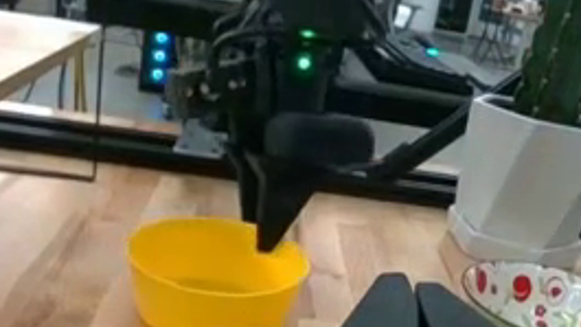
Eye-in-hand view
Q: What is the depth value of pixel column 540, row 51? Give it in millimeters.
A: 743
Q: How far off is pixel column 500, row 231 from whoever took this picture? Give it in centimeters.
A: 76.9
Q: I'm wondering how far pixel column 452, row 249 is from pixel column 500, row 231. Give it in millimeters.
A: 62
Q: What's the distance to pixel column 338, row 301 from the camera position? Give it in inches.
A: 23.6
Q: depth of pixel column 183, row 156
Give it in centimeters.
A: 84.6
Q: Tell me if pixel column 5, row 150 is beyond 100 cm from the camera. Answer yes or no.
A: No.
